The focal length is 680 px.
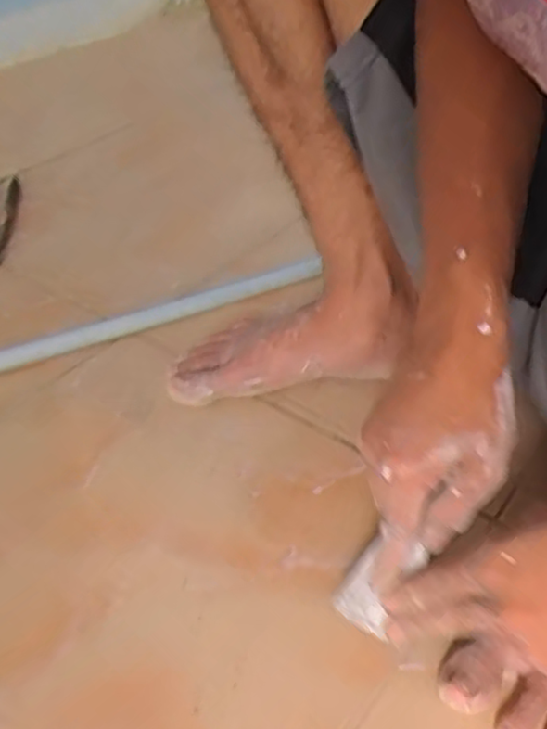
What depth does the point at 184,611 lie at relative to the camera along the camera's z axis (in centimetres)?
46.0

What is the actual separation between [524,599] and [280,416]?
0.30 meters

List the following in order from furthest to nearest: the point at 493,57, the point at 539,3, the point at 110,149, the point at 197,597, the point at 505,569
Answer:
the point at 110,149 > the point at 197,597 > the point at 493,57 > the point at 505,569 > the point at 539,3

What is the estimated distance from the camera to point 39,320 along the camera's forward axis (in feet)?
2.49

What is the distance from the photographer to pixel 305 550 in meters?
0.49

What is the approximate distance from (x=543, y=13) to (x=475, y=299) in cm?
15.5

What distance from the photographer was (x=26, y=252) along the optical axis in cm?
81.3

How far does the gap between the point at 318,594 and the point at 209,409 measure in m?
0.21

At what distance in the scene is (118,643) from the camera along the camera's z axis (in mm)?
444

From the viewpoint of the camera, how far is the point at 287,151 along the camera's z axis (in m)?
0.55

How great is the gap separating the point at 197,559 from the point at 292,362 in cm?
19.4

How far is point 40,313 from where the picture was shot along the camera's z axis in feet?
2.48

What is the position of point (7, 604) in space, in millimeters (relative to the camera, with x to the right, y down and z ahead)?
(-185, 167, 468)

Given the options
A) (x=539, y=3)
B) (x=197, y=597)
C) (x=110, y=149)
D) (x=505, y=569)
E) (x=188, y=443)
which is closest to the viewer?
(x=539, y=3)

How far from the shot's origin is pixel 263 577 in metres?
0.48

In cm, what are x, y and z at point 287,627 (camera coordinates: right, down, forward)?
(1.0, 17.5, 44.4)

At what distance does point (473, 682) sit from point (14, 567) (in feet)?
1.07

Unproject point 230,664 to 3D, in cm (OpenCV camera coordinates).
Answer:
(-2.8, 19.2, 42.6)

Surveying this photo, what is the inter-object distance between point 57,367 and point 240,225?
31.6cm

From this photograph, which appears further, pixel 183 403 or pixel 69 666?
pixel 183 403

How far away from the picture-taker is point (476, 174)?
405mm

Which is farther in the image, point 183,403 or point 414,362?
point 183,403

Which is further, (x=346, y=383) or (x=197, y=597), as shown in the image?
(x=346, y=383)
